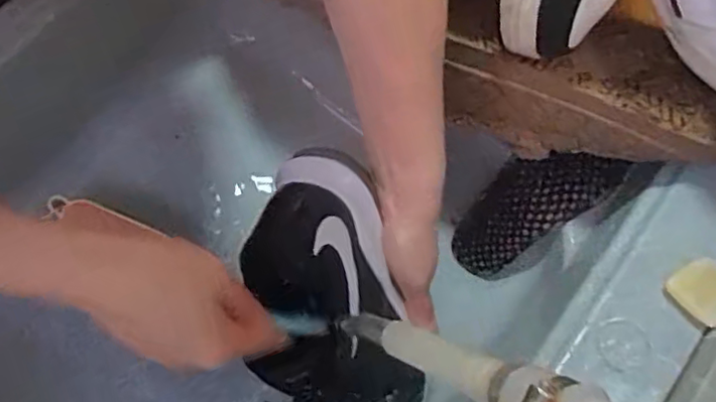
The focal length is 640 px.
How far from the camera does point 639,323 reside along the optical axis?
44.7 cm

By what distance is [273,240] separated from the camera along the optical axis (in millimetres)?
441

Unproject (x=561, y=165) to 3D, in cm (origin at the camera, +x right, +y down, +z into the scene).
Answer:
(17.4, -3.1, 56.5)

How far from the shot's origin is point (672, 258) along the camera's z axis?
468 mm

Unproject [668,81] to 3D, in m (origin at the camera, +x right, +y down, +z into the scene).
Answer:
(0.222, -0.087, 0.476)

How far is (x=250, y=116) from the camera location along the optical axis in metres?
0.652

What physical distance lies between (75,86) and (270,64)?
0.618 feet

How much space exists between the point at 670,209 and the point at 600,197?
74 mm

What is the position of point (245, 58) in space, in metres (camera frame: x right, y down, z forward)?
(-0.114, -0.143, 0.635)

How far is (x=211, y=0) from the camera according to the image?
1.966 feet

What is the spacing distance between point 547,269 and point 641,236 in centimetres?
10.8

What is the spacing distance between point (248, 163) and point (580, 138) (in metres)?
0.325

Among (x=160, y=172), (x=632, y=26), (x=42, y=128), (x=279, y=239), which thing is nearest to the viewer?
(x=279, y=239)

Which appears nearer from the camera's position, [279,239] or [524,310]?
[279,239]

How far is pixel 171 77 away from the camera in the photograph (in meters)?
0.611

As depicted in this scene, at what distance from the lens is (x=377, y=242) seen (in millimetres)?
456

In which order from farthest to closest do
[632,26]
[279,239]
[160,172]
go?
[160,172] > [632,26] > [279,239]

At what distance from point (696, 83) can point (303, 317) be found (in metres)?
0.326

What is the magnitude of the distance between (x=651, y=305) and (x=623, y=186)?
12.8 centimetres

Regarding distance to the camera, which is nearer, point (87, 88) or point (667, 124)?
point (667, 124)

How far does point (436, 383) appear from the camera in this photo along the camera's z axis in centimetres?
56.7

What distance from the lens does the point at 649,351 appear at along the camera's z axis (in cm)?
44.2

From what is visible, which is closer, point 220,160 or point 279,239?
point 279,239
